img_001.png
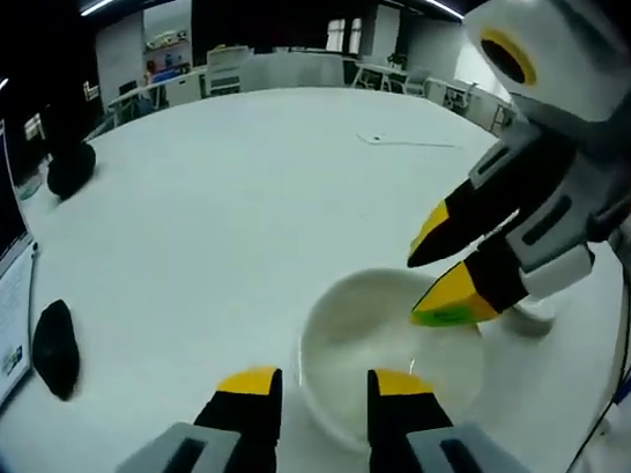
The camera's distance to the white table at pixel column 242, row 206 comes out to 272 mm.
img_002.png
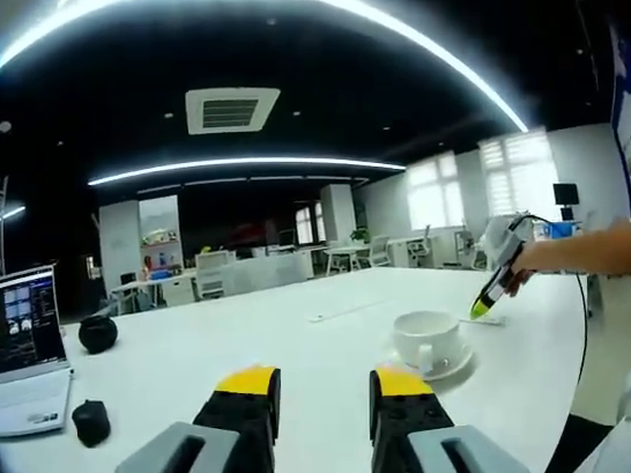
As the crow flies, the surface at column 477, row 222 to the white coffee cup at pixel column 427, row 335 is 4928 mm.
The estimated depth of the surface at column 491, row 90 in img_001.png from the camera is 3197 mm.
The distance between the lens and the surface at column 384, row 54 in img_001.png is 4190 mm.
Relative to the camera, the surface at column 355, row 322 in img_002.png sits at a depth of 553 mm.
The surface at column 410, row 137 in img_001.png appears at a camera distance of 497 mm.
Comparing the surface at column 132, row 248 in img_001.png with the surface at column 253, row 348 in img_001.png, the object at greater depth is the surface at column 132, row 248 in img_001.png.
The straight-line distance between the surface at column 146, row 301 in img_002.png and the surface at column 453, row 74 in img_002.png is 5863 mm.
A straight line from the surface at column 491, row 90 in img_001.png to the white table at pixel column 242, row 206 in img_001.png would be 5397 mm long.
